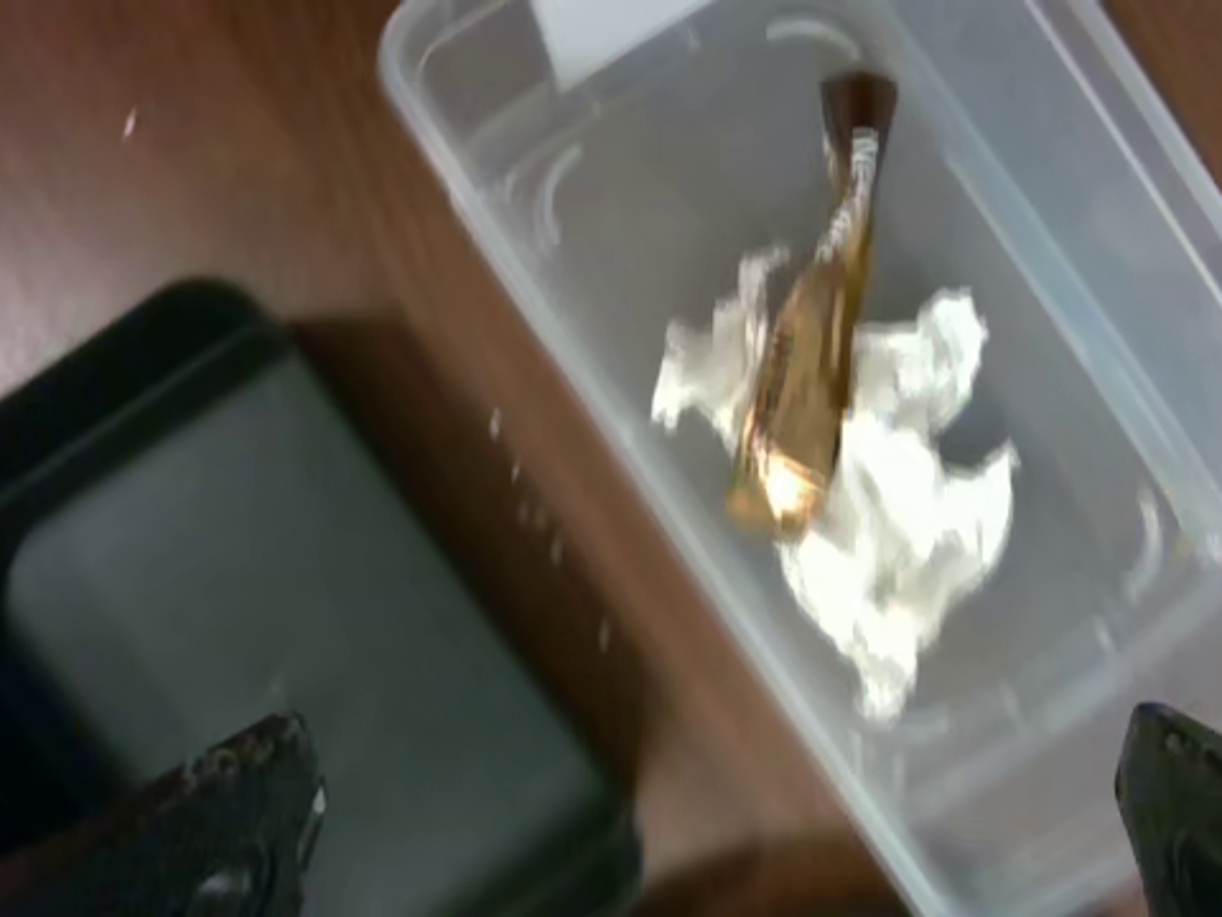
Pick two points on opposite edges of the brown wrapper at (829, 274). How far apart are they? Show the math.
Actual span ≈ 17.1 cm
Opposite edges: (769, 531), (876, 77)
Span in pixels = √((876 - 769)² + (531 - 77)²) = 466 px
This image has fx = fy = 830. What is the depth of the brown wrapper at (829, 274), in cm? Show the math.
Depth = focal length × actual span / span in pixels = 830 × 17.1 / 466 = 30.5 cm
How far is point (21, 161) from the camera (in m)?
0.323
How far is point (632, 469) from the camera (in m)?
0.334
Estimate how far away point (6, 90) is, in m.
0.323
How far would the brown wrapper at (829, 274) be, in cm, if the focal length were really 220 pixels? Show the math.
Depth = focal length × actual span / span in pixels = 220 × 17.1 / 466 = 8.1 cm
